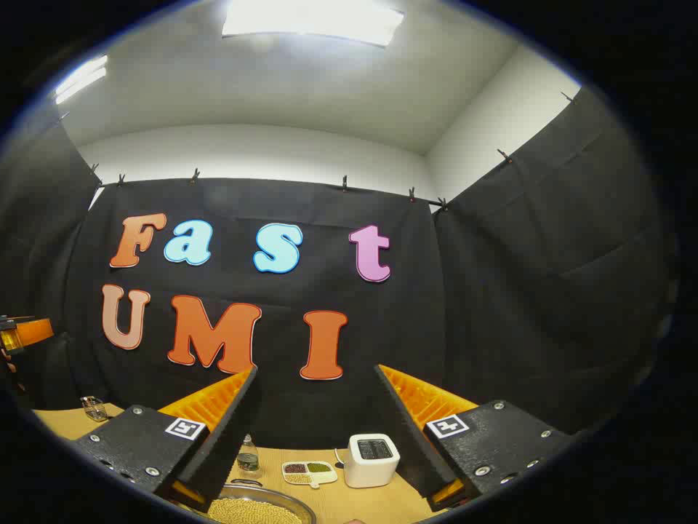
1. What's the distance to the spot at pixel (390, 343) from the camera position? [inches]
around 29.0 in
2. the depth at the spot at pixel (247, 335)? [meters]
around 0.615 m
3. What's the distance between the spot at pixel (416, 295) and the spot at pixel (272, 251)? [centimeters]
around 51.4 cm
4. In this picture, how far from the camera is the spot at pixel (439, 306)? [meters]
around 0.828 m
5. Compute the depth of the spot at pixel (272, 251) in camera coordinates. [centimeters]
around 71.4 cm
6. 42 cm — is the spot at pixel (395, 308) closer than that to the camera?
no
